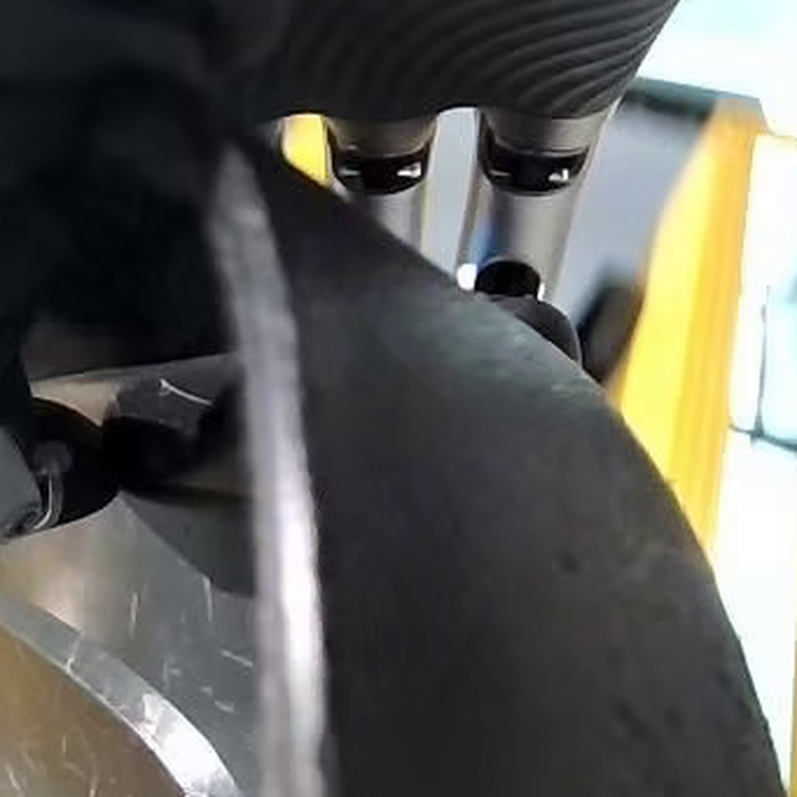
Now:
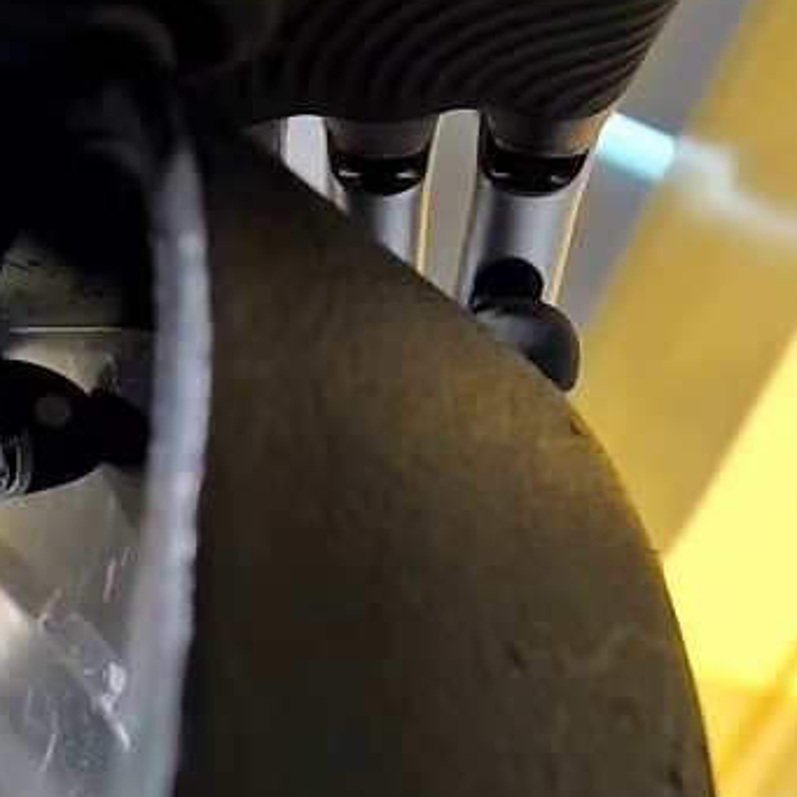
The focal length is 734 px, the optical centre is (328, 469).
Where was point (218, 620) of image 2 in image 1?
on the gripper
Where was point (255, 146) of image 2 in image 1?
on the gripper
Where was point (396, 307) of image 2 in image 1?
on the gripper
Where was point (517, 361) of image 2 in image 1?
on the gripper
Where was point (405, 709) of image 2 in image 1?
on the gripper
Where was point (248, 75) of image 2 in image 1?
on the gripper
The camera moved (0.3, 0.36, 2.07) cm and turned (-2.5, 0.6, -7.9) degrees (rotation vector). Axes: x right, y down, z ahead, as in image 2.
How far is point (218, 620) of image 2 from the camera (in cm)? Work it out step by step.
Match in image 1: it moves with the camera, so can't triangulate
Estimated depth ≈ 4.2 cm
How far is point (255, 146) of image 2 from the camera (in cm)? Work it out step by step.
Match in image 1: it moves with the camera, so can't triangulate
Estimated depth ≈ 6.2 cm
